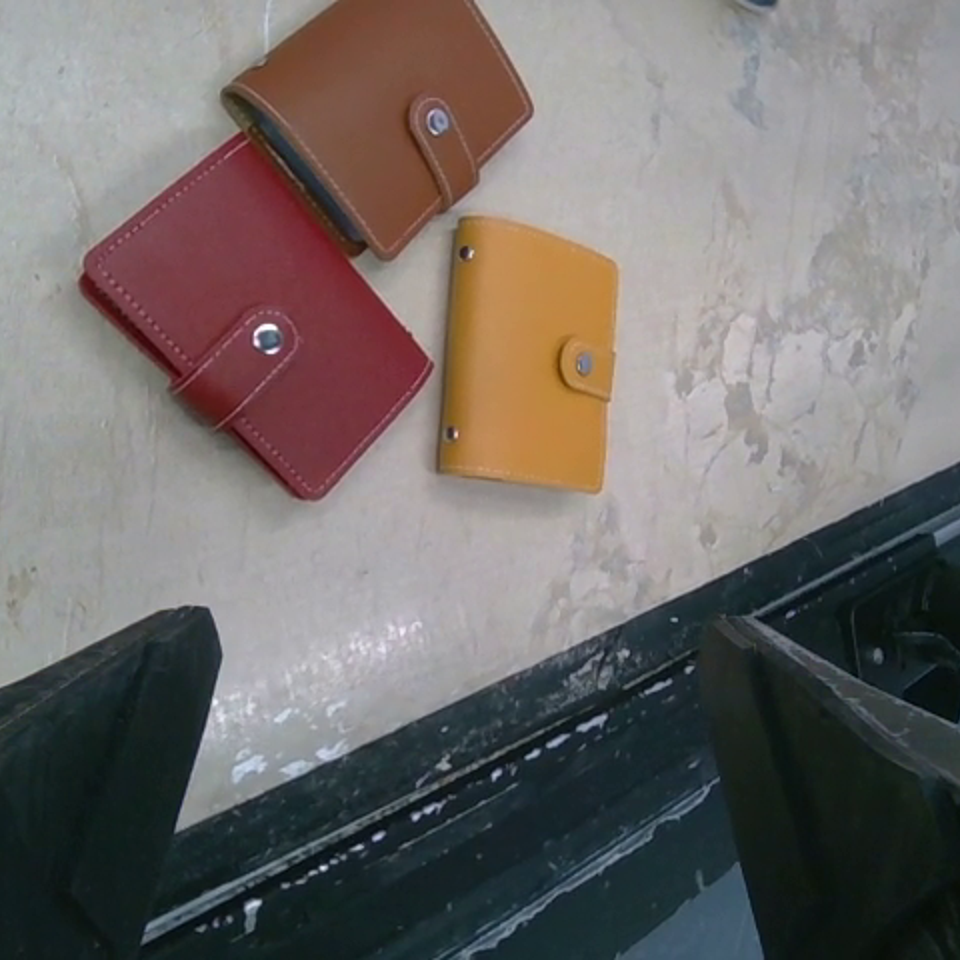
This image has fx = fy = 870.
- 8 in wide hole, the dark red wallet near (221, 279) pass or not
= yes
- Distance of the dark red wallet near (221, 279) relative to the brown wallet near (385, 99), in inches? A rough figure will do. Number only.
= 4
